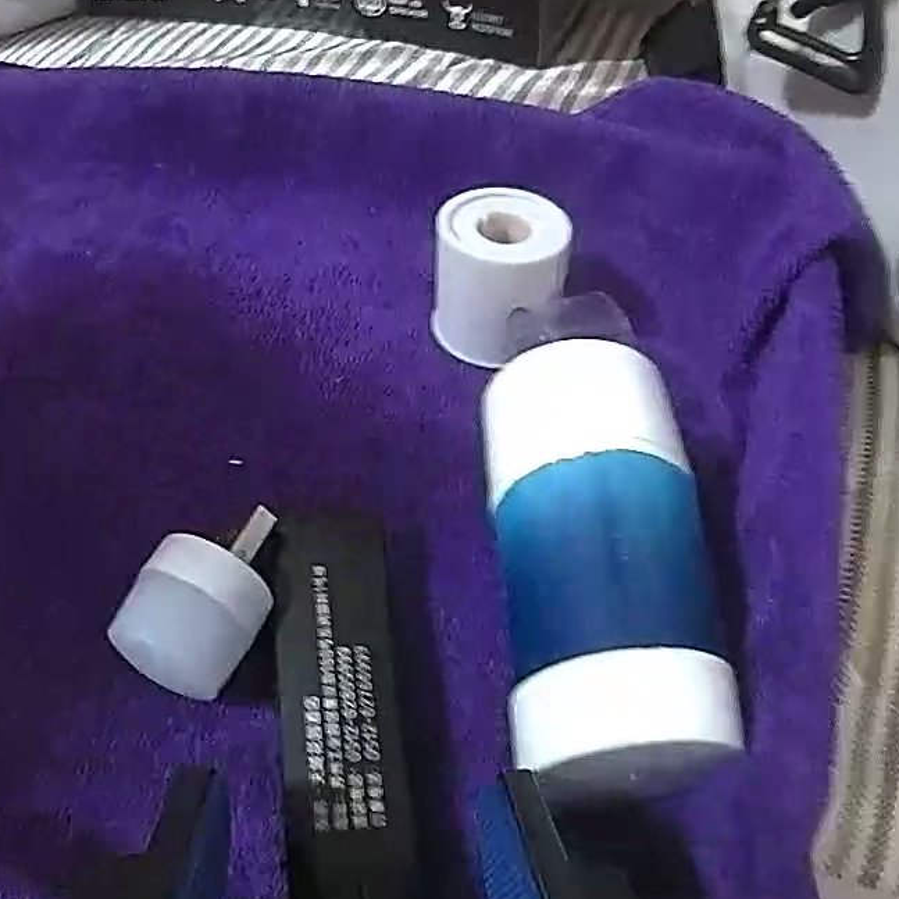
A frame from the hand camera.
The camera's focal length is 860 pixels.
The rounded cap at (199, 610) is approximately 2.3 centimetres in width.
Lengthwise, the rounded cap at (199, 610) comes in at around 3.4 centimetres.
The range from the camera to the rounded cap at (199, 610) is 14.1 centimetres.
